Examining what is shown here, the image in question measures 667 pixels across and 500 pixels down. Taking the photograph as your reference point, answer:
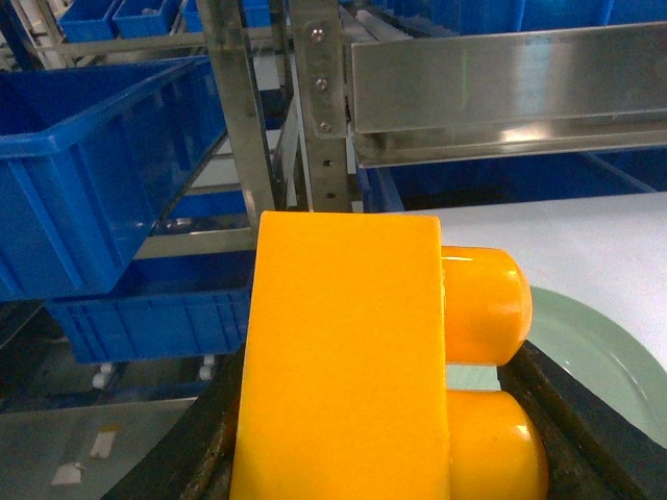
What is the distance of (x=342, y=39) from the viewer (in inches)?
16.03

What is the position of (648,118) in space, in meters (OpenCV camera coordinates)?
(0.283, -0.131, 0.381)

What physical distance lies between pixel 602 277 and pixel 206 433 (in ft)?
1.27

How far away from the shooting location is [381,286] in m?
0.08

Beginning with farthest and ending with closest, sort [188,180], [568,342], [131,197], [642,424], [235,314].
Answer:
[235,314] → [188,180] → [131,197] → [568,342] → [642,424]

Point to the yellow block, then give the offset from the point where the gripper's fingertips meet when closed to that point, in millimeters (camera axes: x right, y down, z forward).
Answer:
(344, 366), offset (-8, -4, -25)

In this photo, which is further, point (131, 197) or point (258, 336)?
point (131, 197)

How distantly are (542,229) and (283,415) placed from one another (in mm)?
404

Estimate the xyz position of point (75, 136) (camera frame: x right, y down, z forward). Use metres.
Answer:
(-0.234, -0.109, 0.367)

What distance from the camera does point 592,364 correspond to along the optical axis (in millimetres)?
294

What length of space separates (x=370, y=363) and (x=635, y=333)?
0.32 metres

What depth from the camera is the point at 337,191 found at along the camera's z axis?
544 mm

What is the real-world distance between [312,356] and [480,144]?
1.174ft

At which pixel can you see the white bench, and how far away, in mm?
(585, 230), 409 mm

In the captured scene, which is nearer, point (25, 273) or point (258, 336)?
point (258, 336)

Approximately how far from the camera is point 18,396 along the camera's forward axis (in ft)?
2.74

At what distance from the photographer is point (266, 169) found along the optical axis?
489 mm

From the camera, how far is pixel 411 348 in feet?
0.25

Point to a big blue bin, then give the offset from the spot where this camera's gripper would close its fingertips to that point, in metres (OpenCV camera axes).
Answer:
(95, 157), offset (-0.251, -0.124, 0.311)

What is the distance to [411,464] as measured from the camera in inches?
2.76

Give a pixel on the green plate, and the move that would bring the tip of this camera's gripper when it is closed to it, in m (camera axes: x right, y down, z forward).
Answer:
[603,344], offset (0.182, 0.038, 0.201)
